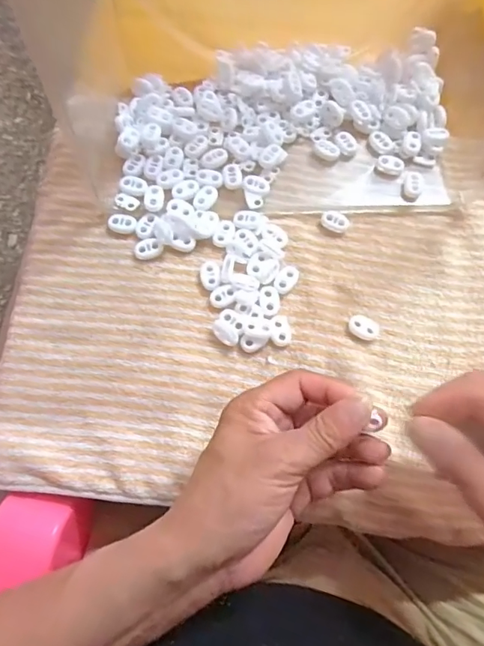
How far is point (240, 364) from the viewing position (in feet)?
1.156

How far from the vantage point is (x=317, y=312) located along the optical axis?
363 millimetres

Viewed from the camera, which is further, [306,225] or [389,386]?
[306,225]

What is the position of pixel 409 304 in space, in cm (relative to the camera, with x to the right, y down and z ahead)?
(12.8, -1.4, 36.7)

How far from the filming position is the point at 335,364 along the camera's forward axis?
352 millimetres

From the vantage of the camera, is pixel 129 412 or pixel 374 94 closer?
pixel 129 412

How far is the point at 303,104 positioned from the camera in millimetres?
399

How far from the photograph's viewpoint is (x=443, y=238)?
381 mm

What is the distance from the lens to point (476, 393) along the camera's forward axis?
243mm

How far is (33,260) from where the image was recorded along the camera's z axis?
0.374 meters

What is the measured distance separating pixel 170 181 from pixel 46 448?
22.1 centimetres

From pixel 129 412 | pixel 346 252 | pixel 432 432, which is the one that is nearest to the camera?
pixel 432 432

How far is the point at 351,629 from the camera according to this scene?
335 mm

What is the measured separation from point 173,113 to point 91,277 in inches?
6.07

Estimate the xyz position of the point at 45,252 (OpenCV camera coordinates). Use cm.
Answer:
(-15.5, -5.6, 37.8)

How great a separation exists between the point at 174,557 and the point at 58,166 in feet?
1.077

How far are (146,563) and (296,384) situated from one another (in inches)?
4.95

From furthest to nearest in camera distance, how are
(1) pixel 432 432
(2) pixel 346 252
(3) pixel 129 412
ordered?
(2) pixel 346 252
(3) pixel 129 412
(1) pixel 432 432

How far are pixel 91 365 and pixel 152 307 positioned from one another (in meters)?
0.062

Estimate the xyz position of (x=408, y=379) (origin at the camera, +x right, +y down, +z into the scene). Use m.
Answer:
(0.122, 0.041, 0.350)

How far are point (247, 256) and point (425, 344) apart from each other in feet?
0.486

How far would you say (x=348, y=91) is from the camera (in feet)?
1.314

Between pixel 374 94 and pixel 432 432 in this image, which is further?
pixel 374 94
